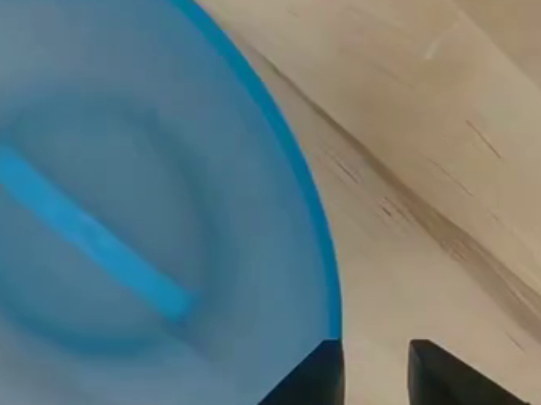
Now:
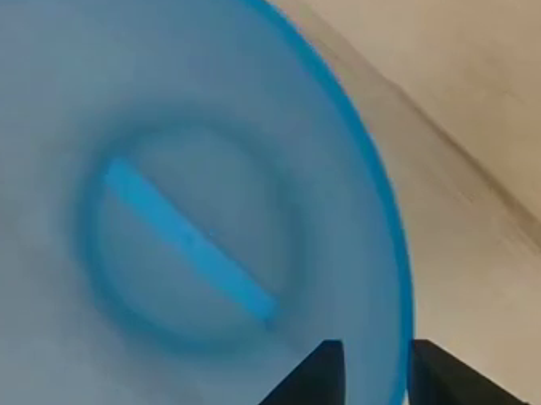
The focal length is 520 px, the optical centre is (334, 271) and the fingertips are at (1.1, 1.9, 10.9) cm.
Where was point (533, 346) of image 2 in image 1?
[424, 324]
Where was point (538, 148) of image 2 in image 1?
[414, 124]
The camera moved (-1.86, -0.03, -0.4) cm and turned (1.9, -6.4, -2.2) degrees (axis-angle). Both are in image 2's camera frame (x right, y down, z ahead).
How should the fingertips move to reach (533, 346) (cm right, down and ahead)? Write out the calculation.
In image 1: (424, 324)
Lens distortion: small
Without the rotation = (424, 324) rotated by (-1.9, 6.4, 2.2) degrees = (483, 348)
Disparity in x = 483 − 533 = -50 px
Pixels from centre = 483 − 334 = 149 px
Depth = (focal length × move right − pixels from centre × move ahead) / disparity = (520 × (-1.86) − 149 × (-0.4)) / (-50) = (-967.2 − (-59.6)) / (-50) = -907.6 / (-50) = 18.2 cm
Right of the camera = (x − centre x) × depth / focal length = (533 − 334) × 18.2 / 520 = 7.0 cm
Down from the camera = (y − centre y) × depth / focal length = (346 − 271) × 18.2 / 520 = 2.6 cm
From the fingertips = (right, down, depth) − fingertips = (7.0, 2.6, 18.2) − (1.1, 1.9, 10.9) = (5.9, 0.7, 7.3) cm
Between the fingers? no
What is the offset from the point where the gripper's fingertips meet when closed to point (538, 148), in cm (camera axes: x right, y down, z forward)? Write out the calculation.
In image 1: (414, 124)
Lens distortion: small
Without the rotation = (414, 124) rotated by (-1.9, 6.4, 2.2) degrees = (479, 143)
Disparity in x = 479 − 538 = -59 px
Pixels from centre = 479 − 334 = 145 px
Depth = (focal length × move right − pixels from centre × move ahead) / disparity = (520 × (-1.86) − 145 × (-0.4)) / (-59) = (-967.2 − (-58)) / (-59) = -909.2 / (-59) = 15.4 cm
Right of the camera = (x − centre x) × depth / focal length = (538 − 334) × 15.4 / 520 = 6.0 cm
Down from the camera = (y − centre y) × depth / focal length = (148 − 271) × 15.4 / 520 = -3.6 cm
From the fingertips = (right, down, depth) − fingertips = (6.0, -3.6, 15.4) − (1.1, 1.9, 10.9) = (4.9, -5.5, 4.5) cm
Between the fingers? no
